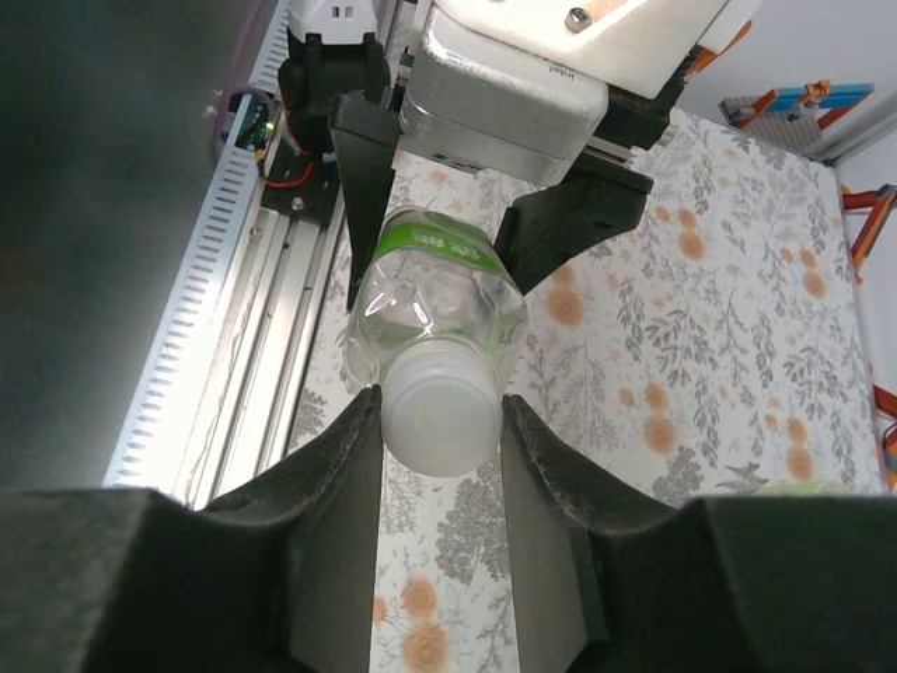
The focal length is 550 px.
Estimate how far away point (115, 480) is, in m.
0.433
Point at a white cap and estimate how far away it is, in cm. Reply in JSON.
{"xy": [440, 414], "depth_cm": 14.1}
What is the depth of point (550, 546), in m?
0.078
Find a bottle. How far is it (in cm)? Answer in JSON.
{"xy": [428, 295], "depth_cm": 18.0}
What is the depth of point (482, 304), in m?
0.188
